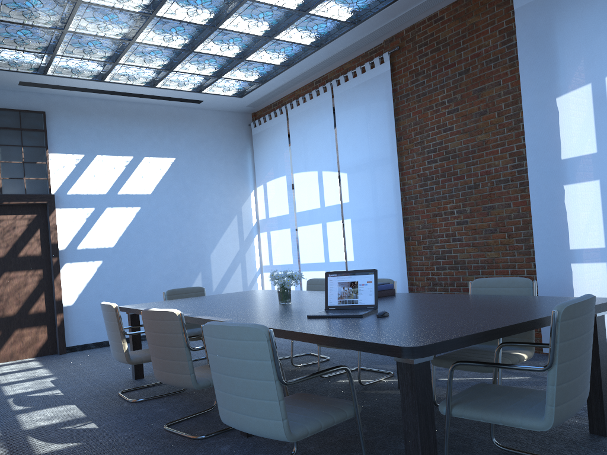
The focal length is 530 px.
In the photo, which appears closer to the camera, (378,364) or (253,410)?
(253,410)

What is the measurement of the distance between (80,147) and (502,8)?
6.36 metres

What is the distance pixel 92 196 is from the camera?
330 inches

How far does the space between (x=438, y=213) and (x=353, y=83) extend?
2394mm

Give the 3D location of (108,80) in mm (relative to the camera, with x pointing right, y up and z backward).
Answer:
(-2884, 2485, -7757)

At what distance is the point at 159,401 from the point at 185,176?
5325mm

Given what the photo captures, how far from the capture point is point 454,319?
2862 mm

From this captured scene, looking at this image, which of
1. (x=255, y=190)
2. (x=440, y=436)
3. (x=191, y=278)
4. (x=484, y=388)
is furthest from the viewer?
(x=255, y=190)

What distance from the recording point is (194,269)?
30.5 ft

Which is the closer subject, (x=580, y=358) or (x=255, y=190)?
(x=580, y=358)

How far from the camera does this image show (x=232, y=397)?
263 cm

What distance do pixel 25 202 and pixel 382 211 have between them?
5.22m

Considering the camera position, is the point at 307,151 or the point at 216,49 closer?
the point at 216,49

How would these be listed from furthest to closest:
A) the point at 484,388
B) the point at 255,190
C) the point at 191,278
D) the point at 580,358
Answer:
the point at 255,190, the point at 191,278, the point at 484,388, the point at 580,358

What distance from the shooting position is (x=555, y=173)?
513 centimetres

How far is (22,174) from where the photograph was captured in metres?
7.80

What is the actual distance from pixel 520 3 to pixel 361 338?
4.50 meters

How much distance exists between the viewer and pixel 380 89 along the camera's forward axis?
7059mm

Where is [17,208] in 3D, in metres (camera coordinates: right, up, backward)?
(-4.26, 0.60, -7.83)

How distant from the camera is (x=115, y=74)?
7.54 m

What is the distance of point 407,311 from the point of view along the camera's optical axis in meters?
3.36

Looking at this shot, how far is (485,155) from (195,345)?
15.9ft

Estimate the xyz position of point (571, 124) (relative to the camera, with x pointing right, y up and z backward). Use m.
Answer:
(2.53, 1.17, -4.97)
